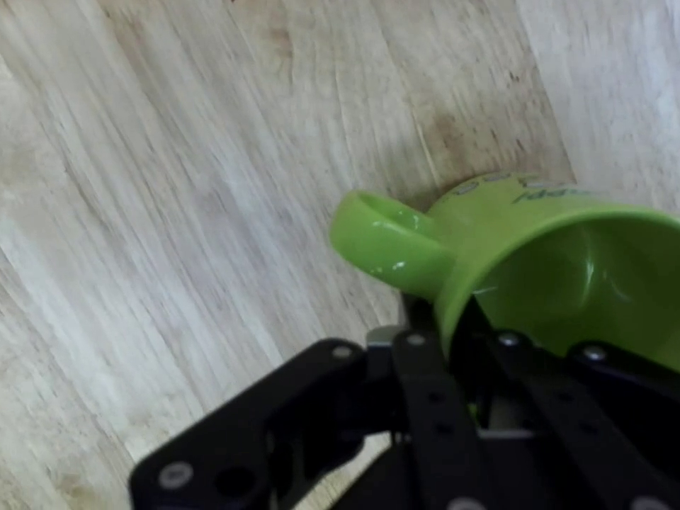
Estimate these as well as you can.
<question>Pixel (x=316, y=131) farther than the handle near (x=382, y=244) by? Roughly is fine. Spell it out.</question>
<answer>seven centimetres</answer>
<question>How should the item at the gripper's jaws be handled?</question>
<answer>Hold it firmly but gently, since it could chip or crack if squeezed too hard or dropped.</answer>
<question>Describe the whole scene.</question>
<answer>A shiny green mug with some printing on its outside lies on a pale wood-grain surface. A black gripper reaches in from the bottom of the view, with its jaws at the rim of the mug.</answer>
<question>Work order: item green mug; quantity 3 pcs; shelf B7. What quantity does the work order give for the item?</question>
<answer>3 pcs</answer>
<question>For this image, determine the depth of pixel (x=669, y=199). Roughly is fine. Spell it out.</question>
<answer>twenty-two centimetres</answer>
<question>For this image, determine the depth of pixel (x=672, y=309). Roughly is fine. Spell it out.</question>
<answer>seventeen centimetres</answer>
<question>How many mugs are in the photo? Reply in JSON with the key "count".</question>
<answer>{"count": 1}</answer>
